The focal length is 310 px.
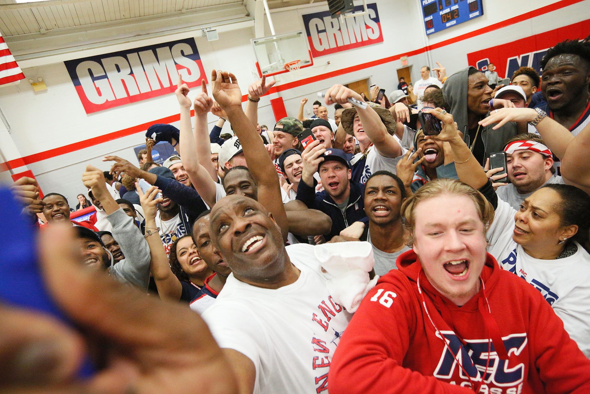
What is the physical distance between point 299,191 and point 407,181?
837 millimetres

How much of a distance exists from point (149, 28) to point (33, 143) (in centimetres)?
437

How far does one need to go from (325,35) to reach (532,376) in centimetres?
1229

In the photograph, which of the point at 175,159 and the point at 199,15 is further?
the point at 199,15

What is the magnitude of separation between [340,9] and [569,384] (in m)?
9.81

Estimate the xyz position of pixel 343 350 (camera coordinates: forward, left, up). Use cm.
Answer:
(111, -17, -54)

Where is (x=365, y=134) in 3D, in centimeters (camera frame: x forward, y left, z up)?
(345, -77, 69)

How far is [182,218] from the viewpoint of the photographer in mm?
3021

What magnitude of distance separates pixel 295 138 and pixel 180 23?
7434 millimetres

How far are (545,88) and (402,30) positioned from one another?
12056 millimetres

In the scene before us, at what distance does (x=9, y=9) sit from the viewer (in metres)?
6.72

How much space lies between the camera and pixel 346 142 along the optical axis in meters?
4.38

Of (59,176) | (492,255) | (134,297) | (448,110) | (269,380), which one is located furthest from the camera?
(59,176)

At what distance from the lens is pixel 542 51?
9445 millimetres

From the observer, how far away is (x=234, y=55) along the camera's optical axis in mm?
10148

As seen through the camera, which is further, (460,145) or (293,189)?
(293,189)

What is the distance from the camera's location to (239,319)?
3.84 ft

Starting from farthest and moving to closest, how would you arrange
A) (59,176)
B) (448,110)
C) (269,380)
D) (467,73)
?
(59,176)
(448,110)
(467,73)
(269,380)

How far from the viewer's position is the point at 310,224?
7.27 ft

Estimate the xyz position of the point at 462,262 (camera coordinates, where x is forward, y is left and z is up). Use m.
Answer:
(1.29, -0.69, -0.27)

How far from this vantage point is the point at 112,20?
8398 mm

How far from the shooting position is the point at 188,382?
31cm

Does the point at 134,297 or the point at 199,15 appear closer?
the point at 134,297
